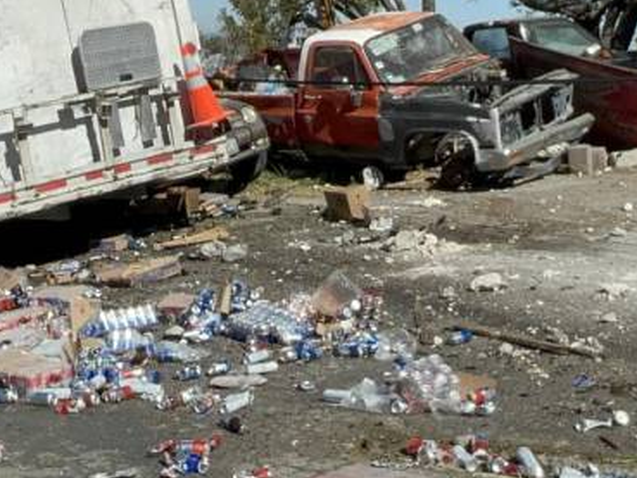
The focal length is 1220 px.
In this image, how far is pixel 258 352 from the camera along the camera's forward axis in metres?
6.96

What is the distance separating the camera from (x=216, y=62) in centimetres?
2511

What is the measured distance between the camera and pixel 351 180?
43.8 feet

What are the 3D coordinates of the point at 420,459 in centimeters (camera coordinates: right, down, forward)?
(44, 94, 518)

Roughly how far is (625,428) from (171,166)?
5732 millimetres

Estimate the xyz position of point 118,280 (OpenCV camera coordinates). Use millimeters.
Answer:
(-1493, 310, 9144)

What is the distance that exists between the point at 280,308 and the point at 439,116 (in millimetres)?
4703

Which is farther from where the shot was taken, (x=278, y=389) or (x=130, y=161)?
(x=130, y=161)

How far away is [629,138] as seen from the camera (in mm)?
12886

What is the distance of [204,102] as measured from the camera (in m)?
10.5

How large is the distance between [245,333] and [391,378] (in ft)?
4.54

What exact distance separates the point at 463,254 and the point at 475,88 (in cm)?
346

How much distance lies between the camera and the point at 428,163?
12.4 metres

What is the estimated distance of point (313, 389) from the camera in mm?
6303

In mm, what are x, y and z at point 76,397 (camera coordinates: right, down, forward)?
(-1249, 823, 6340)

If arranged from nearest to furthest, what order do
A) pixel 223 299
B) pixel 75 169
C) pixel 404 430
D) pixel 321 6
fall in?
pixel 404 430
pixel 223 299
pixel 75 169
pixel 321 6

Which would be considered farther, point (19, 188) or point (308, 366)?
point (19, 188)

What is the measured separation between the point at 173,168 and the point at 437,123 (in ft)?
9.90

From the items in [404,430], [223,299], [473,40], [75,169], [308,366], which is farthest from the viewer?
[473,40]

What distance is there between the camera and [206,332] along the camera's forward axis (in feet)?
24.5

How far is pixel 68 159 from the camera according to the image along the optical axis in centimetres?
957

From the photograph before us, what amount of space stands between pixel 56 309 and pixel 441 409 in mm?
3251
